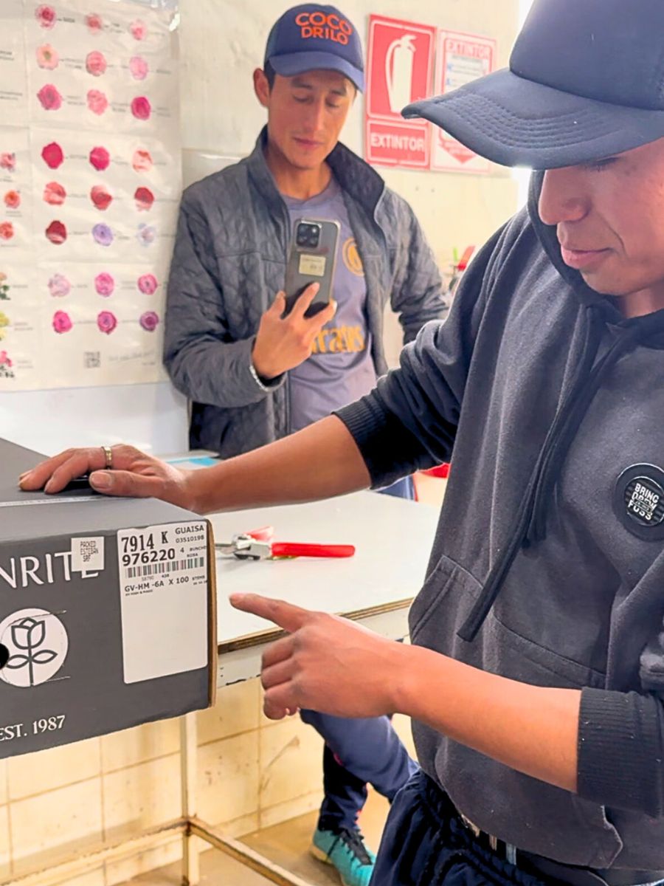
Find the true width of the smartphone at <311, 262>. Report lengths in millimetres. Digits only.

71

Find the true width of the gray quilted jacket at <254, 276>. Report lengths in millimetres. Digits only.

487

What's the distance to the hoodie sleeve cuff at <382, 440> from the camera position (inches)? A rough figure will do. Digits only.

64

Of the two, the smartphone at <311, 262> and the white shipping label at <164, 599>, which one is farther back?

smartphone

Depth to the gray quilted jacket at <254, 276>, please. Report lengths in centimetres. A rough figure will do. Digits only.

248

